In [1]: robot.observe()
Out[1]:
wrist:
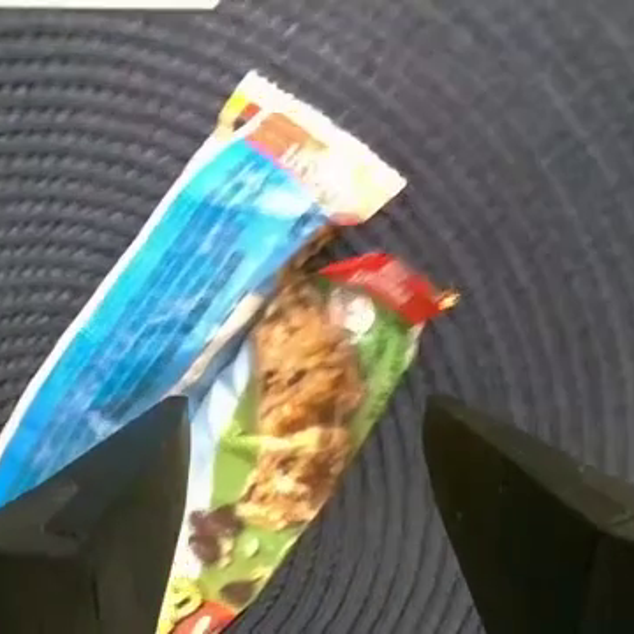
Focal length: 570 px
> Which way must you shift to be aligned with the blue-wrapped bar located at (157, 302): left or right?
left
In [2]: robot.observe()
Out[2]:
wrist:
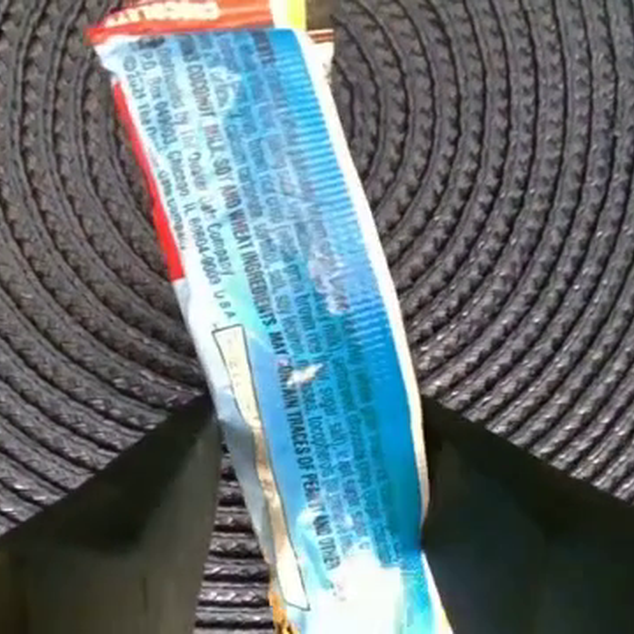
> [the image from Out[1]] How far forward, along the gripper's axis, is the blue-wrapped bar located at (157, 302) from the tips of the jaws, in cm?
1 cm
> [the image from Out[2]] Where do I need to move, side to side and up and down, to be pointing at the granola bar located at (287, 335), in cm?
left: 1 cm, then up: 2 cm
